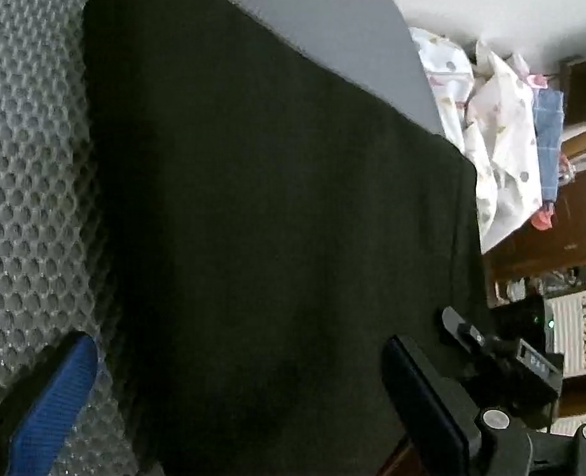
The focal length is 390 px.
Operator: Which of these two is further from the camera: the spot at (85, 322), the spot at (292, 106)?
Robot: The spot at (292, 106).
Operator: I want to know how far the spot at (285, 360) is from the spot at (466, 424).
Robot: Approx. 3 in.
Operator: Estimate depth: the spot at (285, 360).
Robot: Approx. 6 in.
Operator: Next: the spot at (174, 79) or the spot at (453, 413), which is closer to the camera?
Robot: The spot at (453, 413).
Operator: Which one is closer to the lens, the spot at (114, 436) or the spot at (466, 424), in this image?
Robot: The spot at (466, 424).
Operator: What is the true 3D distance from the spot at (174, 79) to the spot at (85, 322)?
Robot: Approx. 4 in.
